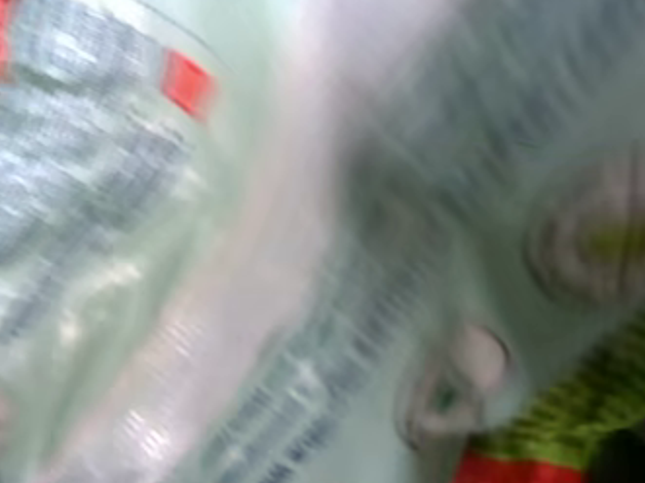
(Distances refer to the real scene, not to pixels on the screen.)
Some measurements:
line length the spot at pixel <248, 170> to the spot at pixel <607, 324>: 4.8 centimeters.
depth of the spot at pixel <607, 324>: 7.9 centimeters.
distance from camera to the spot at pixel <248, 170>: 7.9 centimeters.
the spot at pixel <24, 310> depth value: 8.4 centimeters.
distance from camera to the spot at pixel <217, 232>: 8.0 centimeters.
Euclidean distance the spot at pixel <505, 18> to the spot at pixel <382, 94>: 1.6 centimeters.
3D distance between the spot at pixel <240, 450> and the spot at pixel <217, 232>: 2.8 centimeters.
